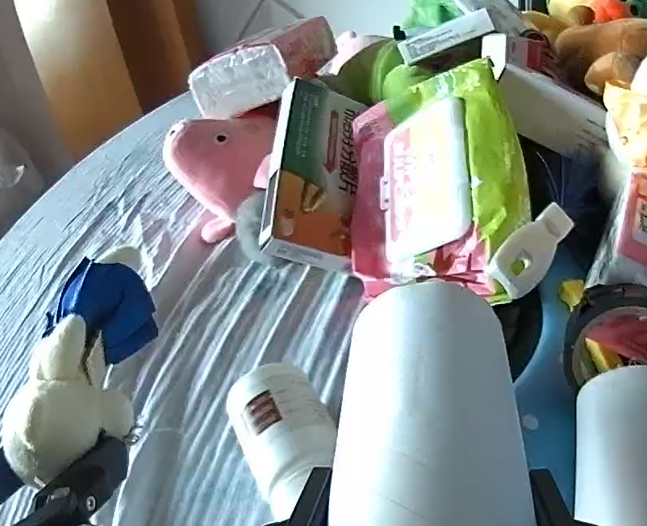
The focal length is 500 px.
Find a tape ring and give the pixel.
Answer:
(628, 334)

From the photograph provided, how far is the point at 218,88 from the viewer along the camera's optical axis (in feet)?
1.26

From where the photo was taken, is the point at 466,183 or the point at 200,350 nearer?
the point at 466,183

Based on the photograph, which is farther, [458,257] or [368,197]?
[368,197]

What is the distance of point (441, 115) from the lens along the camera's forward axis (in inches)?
10.79

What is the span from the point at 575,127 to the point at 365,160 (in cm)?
13.2

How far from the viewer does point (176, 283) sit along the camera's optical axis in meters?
0.38

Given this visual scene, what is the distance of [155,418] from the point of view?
11.03 inches

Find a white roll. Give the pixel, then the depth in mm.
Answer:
[435,487], 82 mm

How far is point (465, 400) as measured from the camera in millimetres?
98

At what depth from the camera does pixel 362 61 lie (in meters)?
0.42

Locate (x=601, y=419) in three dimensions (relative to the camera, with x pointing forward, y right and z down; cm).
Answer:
(15.0, 9.7, 5.4)

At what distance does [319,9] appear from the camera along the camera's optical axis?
78.8 centimetres

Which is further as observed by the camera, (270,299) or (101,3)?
(101,3)

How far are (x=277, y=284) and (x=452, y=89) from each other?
171mm

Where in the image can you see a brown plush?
[644,43]

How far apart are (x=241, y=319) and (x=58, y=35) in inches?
34.58

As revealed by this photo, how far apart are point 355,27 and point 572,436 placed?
77.7cm

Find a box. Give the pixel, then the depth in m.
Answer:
(314,177), 0.317 m

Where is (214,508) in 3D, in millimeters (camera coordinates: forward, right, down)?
(226, -60, 119)

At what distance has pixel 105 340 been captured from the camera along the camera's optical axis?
182 mm
